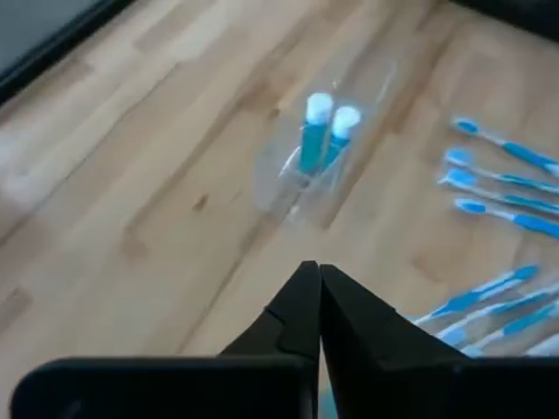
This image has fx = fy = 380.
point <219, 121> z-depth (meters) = 0.457
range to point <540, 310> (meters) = 0.372
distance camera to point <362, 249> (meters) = 0.398
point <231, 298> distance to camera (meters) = 0.366
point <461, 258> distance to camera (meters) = 0.400
